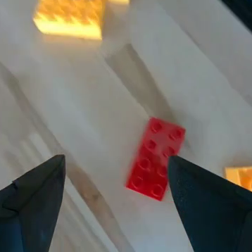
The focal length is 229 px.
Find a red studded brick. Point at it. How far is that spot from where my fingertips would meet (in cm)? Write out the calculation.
Where the fingertips would meet: at (120, 167), depth ≈ 11.0 cm
Red studded brick: at (155, 158), depth ≈ 19.2 cm
Ahead = object depth - fingertip depth = 19.2 - 11.0 = 8.2 cm
Right of the fingertips ≈ 3.7 cm
Down from the fingertips ≈ 0.7 cm
Straight-line distance = √(ahead² + right² + down²) = √(8.2² + 3.7² + 0.7²) = 9.0 cm
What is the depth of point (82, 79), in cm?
22.3
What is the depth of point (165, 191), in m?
0.188
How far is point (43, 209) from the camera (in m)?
0.074
